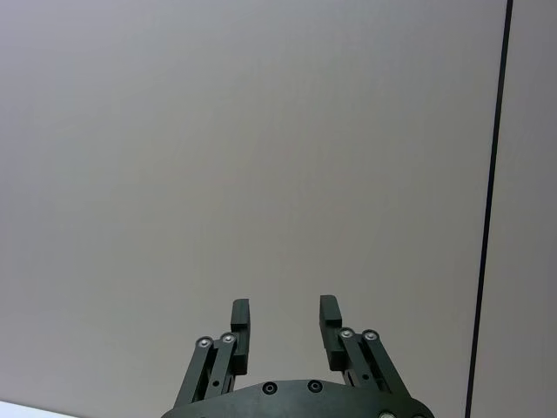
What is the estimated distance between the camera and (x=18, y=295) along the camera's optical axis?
40.4 centimetres

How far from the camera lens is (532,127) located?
0.258 metres

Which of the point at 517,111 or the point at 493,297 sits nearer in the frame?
the point at 517,111

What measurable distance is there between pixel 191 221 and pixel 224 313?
0.320 feet

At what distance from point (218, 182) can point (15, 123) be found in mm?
245

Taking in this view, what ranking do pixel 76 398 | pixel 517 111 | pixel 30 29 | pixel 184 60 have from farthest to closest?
1. pixel 76 398
2. pixel 30 29
3. pixel 184 60
4. pixel 517 111

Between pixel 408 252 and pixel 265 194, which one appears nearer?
pixel 408 252

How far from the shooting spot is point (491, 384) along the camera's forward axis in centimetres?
29.1

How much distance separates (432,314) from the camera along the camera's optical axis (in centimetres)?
29.6

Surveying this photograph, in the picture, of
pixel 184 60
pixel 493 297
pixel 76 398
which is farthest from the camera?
pixel 76 398

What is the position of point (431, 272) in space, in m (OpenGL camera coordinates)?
(0.132, -0.053, -0.291)

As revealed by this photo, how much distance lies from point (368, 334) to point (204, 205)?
22.6cm

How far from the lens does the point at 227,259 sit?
0.336m

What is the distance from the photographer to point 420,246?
29.0 centimetres

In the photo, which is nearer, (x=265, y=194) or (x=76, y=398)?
(x=265, y=194)

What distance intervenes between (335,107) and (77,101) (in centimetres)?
26.5

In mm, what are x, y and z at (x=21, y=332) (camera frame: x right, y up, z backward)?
(-308, -148, -410)

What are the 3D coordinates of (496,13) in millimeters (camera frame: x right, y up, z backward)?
(164, 147, -254)

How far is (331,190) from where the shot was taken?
0.302m

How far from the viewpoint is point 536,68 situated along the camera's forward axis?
25.2 cm

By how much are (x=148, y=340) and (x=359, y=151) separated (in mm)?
296

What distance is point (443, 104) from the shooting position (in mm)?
271

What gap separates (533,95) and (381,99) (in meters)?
0.110
